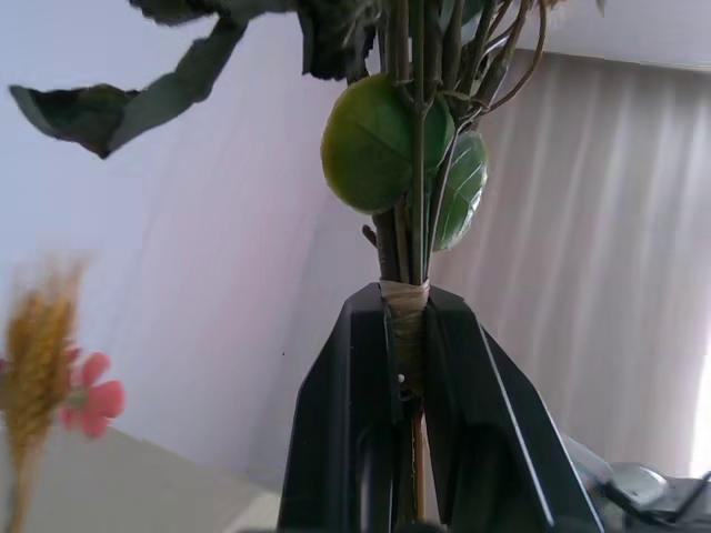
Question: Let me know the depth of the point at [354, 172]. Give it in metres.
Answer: Roughly 0.088 metres.

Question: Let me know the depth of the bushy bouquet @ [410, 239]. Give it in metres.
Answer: Roughly 0.090 metres.

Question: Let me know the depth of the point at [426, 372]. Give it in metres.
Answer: Roughly 0.082 metres.

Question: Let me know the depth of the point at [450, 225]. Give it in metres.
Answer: Roughly 0.093 metres.

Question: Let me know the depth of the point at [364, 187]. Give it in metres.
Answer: Roughly 0.089 metres.

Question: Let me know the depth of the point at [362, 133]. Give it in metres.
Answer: Roughly 0.087 metres.

